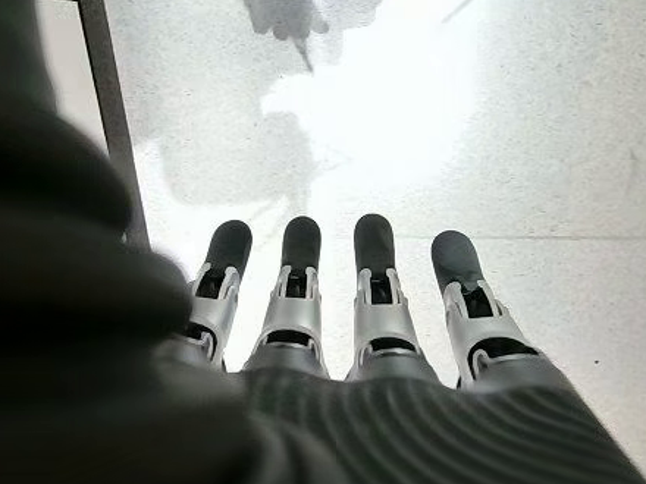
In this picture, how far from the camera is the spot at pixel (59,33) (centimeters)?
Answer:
37.7 cm
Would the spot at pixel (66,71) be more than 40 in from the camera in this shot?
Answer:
no
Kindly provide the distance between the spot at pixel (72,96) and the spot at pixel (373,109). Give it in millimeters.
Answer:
329 mm
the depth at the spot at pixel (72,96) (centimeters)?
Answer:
40.0 cm
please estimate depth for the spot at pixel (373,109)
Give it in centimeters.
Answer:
53.1 cm
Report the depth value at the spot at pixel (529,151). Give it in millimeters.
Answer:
551 mm
